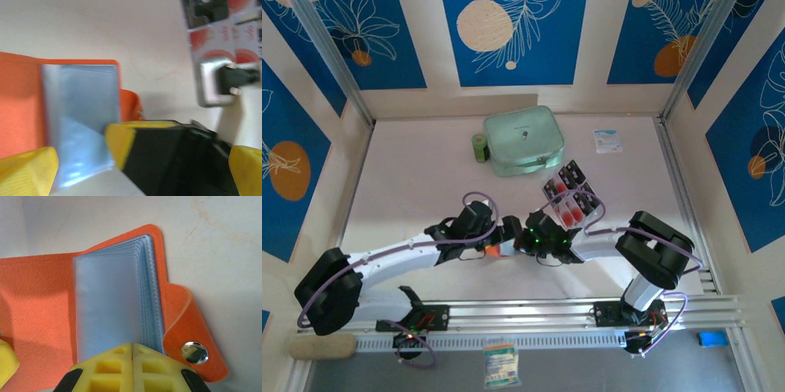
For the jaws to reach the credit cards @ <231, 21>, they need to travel 11.9 centimetres right, 5.7 centimetres up and 17.5 centimetres forward.
